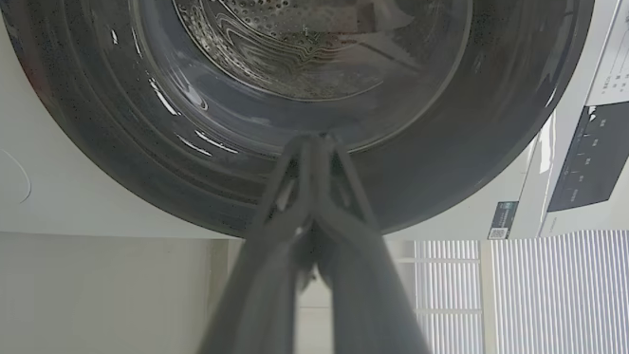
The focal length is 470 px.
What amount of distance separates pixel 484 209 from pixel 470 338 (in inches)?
57.05

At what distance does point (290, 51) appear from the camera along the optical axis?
47.9 cm

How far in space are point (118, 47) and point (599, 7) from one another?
442 millimetres

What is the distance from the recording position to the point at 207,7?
0.450 meters

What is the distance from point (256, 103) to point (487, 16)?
259 millimetres

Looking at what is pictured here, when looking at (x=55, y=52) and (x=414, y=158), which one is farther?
(x=414, y=158)

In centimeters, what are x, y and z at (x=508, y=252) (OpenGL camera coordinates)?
(74.1, -29.1, -181.6)

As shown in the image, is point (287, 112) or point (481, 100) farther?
point (287, 112)

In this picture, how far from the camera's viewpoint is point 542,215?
0.577 m

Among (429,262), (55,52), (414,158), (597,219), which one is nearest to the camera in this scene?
(55,52)

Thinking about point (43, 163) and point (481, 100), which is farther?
point (43, 163)

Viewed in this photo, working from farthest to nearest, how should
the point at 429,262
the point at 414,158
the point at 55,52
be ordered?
the point at 429,262
the point at 414,158
the point at 55,52

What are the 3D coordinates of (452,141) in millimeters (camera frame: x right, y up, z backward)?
(135, 35, -458)

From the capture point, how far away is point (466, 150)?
1.489 feet

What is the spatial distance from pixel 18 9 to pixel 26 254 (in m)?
0.548

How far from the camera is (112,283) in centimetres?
110.4

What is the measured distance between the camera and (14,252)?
0.776 metres

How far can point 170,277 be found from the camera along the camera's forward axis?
1472 mm

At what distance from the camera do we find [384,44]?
453 millimetres

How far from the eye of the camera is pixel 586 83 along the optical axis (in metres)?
0.454

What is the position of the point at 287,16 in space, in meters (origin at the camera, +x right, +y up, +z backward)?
(-0.028, 0.161, -0.455)

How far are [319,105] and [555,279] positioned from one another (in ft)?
5.298

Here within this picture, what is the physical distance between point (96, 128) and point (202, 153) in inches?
4.02
